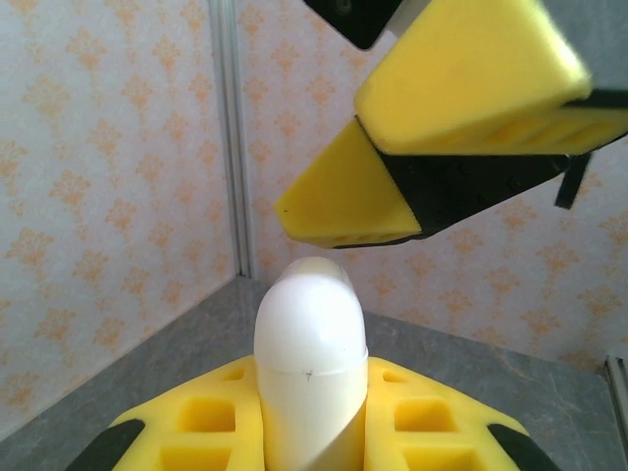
**Does the gap between the lens and pixel column 142, row 122 exceed 20 in?**
yes

**Okay, the charging case at column 310, row 373 versus pixel column 222, row 79: which one's closer to the camera?**
the charging case at column 310, row 373

**Tell me how far it is between the charging case at column 310, row 373 and pixel column 201, row 292. Use inches.**
31.9 in

